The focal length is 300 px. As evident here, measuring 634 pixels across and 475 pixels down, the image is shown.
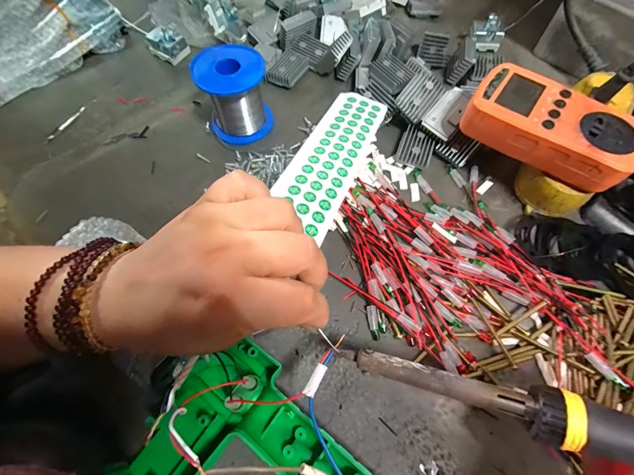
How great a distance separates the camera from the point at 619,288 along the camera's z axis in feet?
0.803

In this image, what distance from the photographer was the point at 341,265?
25.6 cm

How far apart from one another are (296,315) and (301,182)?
12.0cm

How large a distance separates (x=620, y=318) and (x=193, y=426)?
32.8cm

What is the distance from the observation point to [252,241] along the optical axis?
14.6cm

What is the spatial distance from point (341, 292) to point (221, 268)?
0.131 m

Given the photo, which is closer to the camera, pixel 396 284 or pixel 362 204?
pixel 396 284

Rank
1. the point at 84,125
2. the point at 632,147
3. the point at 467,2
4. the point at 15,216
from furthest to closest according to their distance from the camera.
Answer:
1. the point at 467,2
2. the point at 84,125
3. the point at 15,216
4. the point at 632,147

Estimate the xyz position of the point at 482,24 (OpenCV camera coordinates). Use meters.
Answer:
(0.208, -0.268, 0.374)

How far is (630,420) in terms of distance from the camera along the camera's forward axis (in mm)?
127

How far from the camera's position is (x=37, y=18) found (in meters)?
0.305

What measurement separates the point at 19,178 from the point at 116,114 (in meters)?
0.109

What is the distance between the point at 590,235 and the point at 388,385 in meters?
0.221

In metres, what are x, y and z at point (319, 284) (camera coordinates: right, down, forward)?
(0.002, 0.027, 0.168)

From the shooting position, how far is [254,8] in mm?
379

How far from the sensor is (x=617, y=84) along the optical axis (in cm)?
27.1

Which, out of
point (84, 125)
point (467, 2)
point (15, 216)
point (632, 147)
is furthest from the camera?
point (467, 2)

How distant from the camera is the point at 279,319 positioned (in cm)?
14.2

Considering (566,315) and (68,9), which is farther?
(68,9)

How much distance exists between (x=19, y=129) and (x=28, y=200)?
0.084m

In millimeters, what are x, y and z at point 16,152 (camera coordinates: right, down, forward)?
(-292, -83, 289)

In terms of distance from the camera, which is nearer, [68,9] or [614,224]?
[614,224]

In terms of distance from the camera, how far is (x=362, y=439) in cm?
20.2
